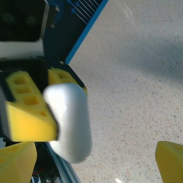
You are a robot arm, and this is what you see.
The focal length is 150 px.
- Compared with the jaws, is the case located at (70, 122) on the left or the right?
= left
- how far is the case located at (70, 122) off the gripper line vertically in the hand cam
Report lengths in cm.
= up by 1.1
- How far should the end effector advance along its axis to be level with the case located at (70, 122) in cm? Just the number.
= 1.2
